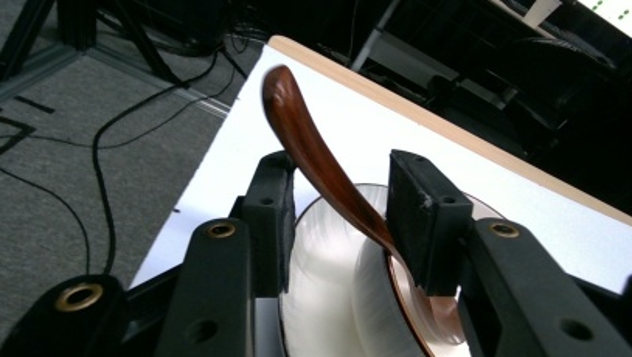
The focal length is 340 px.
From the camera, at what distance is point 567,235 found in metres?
0.383

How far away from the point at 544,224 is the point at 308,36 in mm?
1403

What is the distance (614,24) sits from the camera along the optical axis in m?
1.310

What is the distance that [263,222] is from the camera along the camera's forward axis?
0.078m

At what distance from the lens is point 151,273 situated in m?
0.155

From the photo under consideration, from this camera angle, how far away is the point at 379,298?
0.125 meters

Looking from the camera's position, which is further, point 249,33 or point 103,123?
point 249,33

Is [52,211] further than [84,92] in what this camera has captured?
No

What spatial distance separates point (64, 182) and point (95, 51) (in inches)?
23.20

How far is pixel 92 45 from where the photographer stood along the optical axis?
119.6 cm

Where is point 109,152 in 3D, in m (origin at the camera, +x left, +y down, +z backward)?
(0.586, -0.073, -0.959)

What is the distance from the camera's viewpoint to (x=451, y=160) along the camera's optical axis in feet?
1.218

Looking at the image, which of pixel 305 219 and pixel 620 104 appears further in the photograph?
pixel 620 104

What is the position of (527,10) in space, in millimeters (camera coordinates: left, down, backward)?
(-782, -623, -1227)

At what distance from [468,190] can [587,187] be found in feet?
4.185

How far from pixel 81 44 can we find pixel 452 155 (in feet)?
4.266

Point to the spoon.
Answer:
(317,168)

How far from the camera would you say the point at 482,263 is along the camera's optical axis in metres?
0.067
